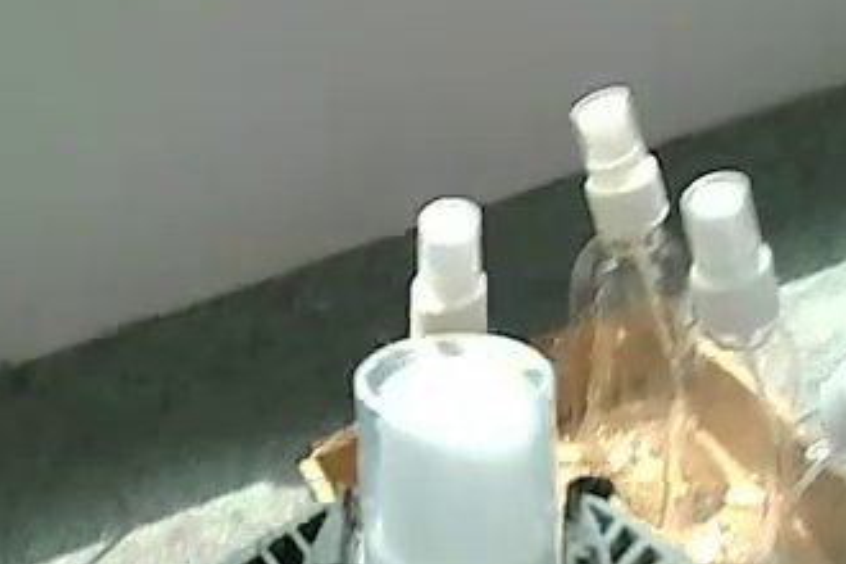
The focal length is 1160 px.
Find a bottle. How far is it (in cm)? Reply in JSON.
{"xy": [447, 288], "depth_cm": 33.0}
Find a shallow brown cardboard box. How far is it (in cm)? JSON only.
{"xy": [834, 506], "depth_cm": 31.9}
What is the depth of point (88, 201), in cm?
48.8
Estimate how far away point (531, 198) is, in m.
0.559
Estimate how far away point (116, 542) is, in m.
0.443
